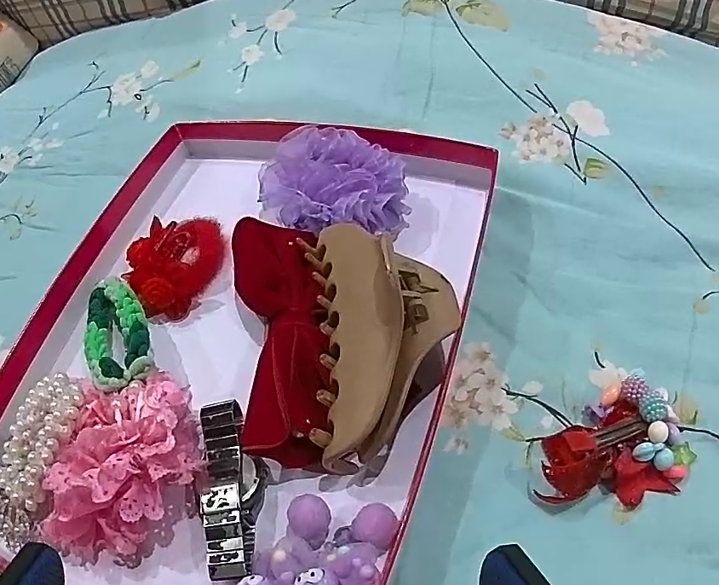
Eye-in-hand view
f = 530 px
Question: Camera-wise, point (467, 269) or the red beaded hair clip at (619, 449), which is closer?
(1) the red beaded hair clip at (619, 449)
(2) point (467, 269)
Answer: (1) the red beaded hair clip at (619, 449)

Question: I'd like to know which is nearer the camera: the pink-rimmed white tray at (36, 359) or the silver watch at (227, 495).
(1) the pink-rimmed white tray
(2) the silver watch
Answer: (2) the silver watch

Question: is point (595, 175) further away than 26 in from cam
(1) No
(2) Yes
Answer: (1) No

